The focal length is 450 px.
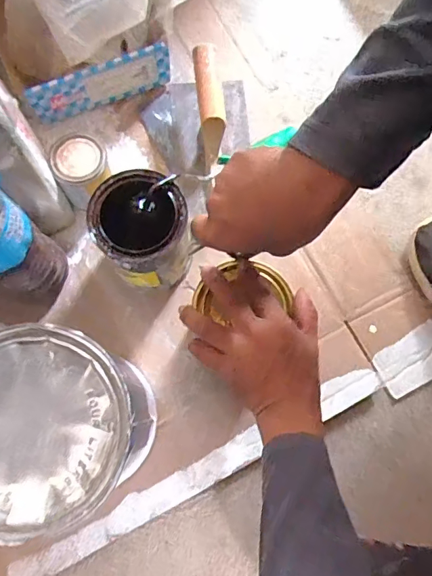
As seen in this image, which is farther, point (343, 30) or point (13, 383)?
point (343, 30)

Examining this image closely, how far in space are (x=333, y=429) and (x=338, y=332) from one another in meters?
0.122

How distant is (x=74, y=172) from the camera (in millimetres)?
550

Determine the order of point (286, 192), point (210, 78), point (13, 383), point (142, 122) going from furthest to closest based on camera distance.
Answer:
1. point (142, 122)
2. point (210, 78)
3. point (13, 383)
4. point (286, 192)

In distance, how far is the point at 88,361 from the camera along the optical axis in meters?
0.372

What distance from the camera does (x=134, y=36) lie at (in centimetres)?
60.0

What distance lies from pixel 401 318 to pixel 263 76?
1.343 feet

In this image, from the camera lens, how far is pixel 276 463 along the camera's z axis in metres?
0.358

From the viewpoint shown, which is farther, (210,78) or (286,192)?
(210,78)

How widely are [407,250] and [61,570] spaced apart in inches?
22.91

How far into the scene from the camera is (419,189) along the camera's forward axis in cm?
65.5

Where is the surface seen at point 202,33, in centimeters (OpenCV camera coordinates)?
(-2.0, -39.2, 69.5)

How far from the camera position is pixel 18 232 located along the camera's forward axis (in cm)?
43.4

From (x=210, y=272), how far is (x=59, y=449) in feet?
0.675

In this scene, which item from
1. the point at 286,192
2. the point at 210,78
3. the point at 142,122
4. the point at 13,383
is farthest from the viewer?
the point at 142,122

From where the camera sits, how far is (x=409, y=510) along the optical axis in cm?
53.8

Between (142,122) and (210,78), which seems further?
(142,122)

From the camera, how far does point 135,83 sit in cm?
65.4

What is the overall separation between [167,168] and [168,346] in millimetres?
253

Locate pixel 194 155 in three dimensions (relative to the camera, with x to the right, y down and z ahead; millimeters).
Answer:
(-31, -190, 645)

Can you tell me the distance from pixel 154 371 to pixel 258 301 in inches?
7.82

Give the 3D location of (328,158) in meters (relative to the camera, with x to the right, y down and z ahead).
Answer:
(0.070, -0.080, 0.280)

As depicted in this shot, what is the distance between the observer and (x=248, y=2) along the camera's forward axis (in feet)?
2.371
